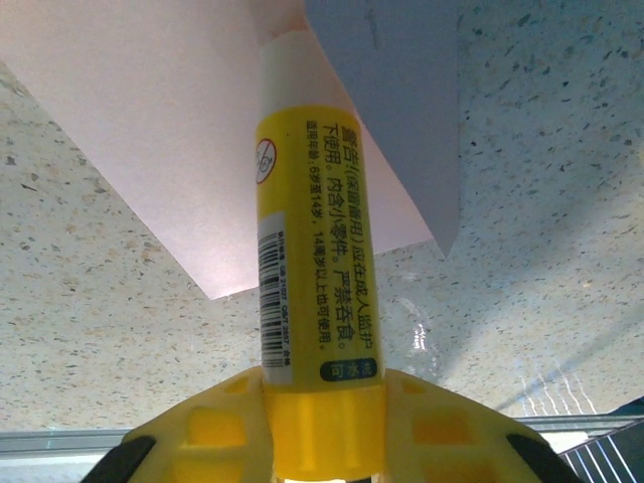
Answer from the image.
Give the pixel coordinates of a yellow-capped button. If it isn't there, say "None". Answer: None
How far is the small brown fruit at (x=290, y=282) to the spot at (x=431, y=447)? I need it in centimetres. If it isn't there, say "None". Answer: None
Does the photo show a glue stick? Answer yes or no. Answer: Yes.
